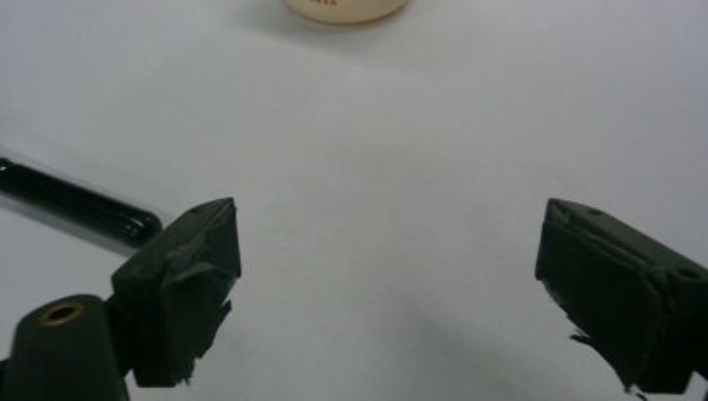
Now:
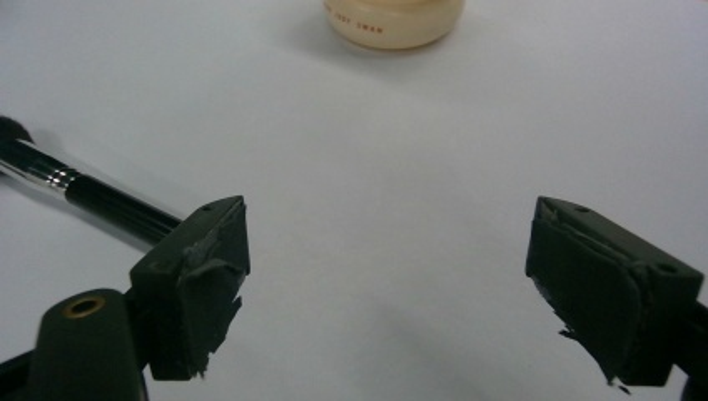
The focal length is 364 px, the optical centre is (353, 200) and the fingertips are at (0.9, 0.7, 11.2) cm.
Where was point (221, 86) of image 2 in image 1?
[173, 69]
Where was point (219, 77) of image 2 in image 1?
[170, 61]
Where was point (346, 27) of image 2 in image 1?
[299, 1]
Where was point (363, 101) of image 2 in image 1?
[321, 76]
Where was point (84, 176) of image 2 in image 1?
[19, 166]
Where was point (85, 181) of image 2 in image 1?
[19, 170]
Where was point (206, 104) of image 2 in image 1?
[158, 89]
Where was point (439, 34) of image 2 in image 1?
[396, 6]
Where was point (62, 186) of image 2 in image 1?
out of view
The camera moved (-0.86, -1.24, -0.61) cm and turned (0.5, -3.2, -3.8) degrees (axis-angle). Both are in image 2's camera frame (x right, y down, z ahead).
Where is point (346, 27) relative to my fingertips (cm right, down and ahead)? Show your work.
Match in image 1: (299, 1)
Lens distortion: small
Corrected for the turn = (299, 1) rotated by (-0.5, 3.2, 3.8) degrees = (333, 4)
Shift in y = 4 - 27 = -23 px
Pixels from centre = 4 - 200 = -196 px
Depth = (focal length * move down - pixels from centre * move ahead) / shift = (364 * (-1.24) - (-196) * (-0.61)) / (-23) = (-451.36 - 119.56) / (-23) = -570.92 / (-23) = 24.8 cm
Right of the camera = (x - centre x) * depth / focal length = (346 - 353) * 24.8 / 364 = -0.5 cm
Down from the camera = (y - centre y) * depth / focal length = (27 - 200) * 24.8 / 364 = -11.8 cm
Offset = (right, down, depth) - fingertips = (-0.5, -11.8, 24.8) - (0.9, 0.7, 11.2) = (-1.4, -12.5, 13.6) cm
If I closed now, would that point be between the fingertips? no
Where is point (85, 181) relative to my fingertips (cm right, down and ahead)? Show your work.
Match in image 1: (19, 170)
Lens distortion: small
Corrected for the turn = (19, 170) rotated by (-0.5, 3.2, 3.8) degrees = (57, 154)
Shift in x = 57 - 85 = -28 px
Pixels from centre = 57 - 353 = -296 px
Depth = (focal length * move right - pixels from centre * move ahead) / shift = (364 * (-0.86) - (-296) * (-0.61)) / (-28) = (-313.04 - 180.56) / (-28) = -493.6 / (-28) = 17.6 cm
Right of the camera = (x - centre x) * depth / focal length = (85 - 353) * 17.6 / 364 = -13.0 cm
Down from the camera = (y - centre y) * depth / focal length = (181 - 200) * 17.6 / 364 = -0.9 cm
Offset = (right, down, depth) - fingertips = (-13.0, -0.9, 17.6) - (0.9, 0.7, 11.2) = (-13.9, -1.6, 6.4) cm
If I closed now, would that point be between the fingertips? no
